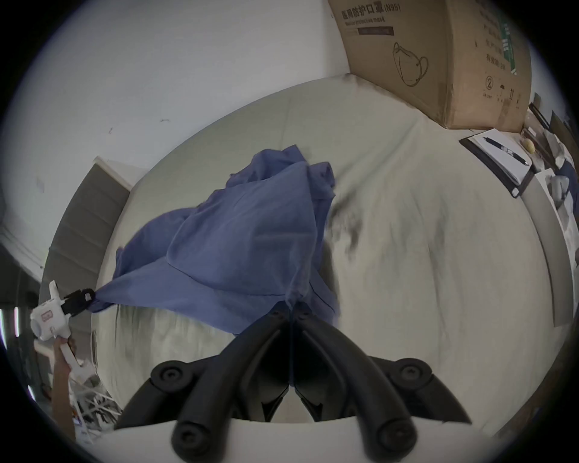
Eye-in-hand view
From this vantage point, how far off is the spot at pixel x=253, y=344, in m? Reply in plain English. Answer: Measured from the camera, the spot at pixel x=253, y=344 is 0.063 m away.
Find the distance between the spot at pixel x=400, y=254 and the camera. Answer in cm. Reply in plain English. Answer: The distance between the lens and the spot at pixel x=400, y=254 is 16.6 cm.
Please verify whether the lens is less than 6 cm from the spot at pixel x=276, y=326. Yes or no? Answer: No.
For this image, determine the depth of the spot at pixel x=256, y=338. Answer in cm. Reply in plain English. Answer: The distance between the lens and the spot at pixel x=256, y=338 is 6.8 cm.
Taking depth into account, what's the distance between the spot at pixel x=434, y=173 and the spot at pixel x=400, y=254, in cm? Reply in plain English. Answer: Measured point to point, the spot at pixel x=434, y=173 and the spot at pixel x=400, y=254 are 15.3 cm apart.
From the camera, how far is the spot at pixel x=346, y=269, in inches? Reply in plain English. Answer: Along the camera's viewing axis, the spot at pixel x=346, y=269 is 7.0 in out.
